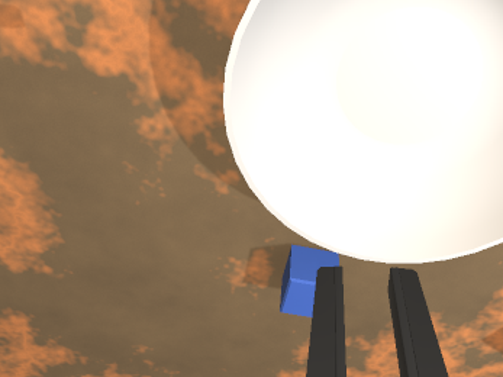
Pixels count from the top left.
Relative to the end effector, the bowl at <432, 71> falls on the right.
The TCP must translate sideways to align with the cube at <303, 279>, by 0.022 m to the left.
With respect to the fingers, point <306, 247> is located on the left.
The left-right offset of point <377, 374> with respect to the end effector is 0.038 m to the right.
